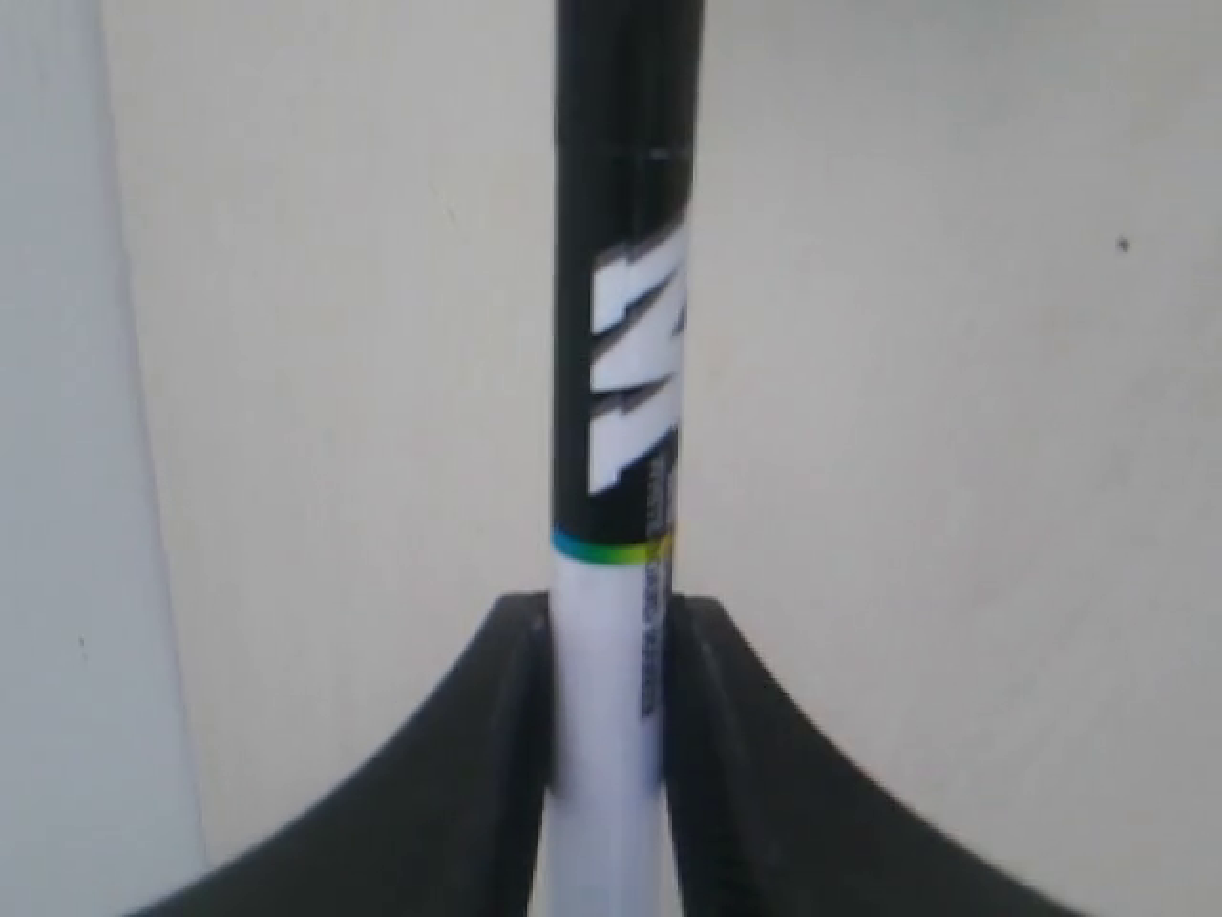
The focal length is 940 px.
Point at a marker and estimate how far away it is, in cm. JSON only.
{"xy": [625, 52], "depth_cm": 8.3}
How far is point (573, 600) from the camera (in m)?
0.099
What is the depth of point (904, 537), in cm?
18.2
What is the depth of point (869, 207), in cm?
16.7
